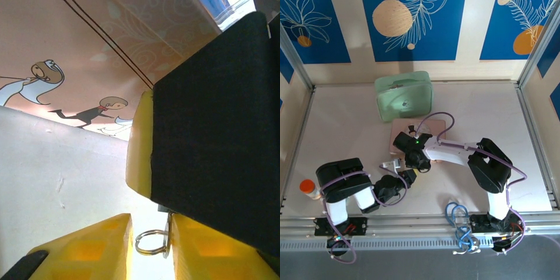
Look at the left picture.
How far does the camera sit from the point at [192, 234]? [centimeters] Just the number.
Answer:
7.1
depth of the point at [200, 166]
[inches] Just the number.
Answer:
2.3
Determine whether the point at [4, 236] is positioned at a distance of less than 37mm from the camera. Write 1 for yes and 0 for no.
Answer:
0
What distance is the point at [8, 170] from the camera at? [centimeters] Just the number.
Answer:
9.2
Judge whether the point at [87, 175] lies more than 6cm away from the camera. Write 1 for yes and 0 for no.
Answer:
1
